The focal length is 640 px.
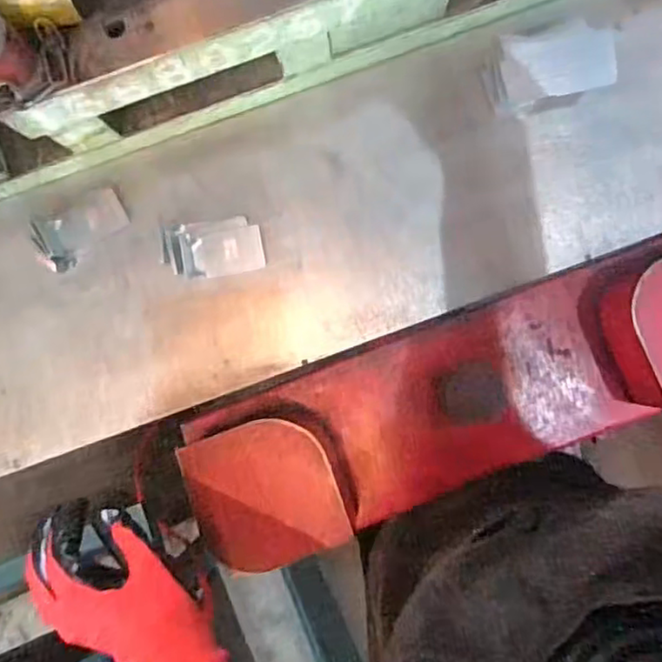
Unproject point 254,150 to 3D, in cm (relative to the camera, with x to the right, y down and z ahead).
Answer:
(-6.6, -15.9, 54.5)

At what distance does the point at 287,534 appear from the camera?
545 mm

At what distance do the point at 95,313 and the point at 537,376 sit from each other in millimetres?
411

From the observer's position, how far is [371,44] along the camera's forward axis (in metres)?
0.498

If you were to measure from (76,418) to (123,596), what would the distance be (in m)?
0.157

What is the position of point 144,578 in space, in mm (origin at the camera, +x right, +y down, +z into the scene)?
(-124, 163, 452)

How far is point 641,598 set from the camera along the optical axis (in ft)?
0.838

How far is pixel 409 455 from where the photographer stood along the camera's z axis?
2.072 feet

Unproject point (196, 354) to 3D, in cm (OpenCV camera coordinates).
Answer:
(-11.1, 1.7, 53.7)

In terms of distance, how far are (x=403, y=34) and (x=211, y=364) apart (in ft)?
1.033

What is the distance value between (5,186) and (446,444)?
0.461 m

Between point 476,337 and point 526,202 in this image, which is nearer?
point 526,202

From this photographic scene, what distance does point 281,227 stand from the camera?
530 mm

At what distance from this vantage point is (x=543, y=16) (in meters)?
0.520

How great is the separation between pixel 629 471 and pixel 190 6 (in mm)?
1400

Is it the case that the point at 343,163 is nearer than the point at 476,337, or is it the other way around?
the point at 343,163

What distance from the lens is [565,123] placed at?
0.525 meters

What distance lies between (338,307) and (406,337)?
0.403 ft

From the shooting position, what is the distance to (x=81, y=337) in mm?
543

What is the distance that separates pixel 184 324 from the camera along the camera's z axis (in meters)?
0.536
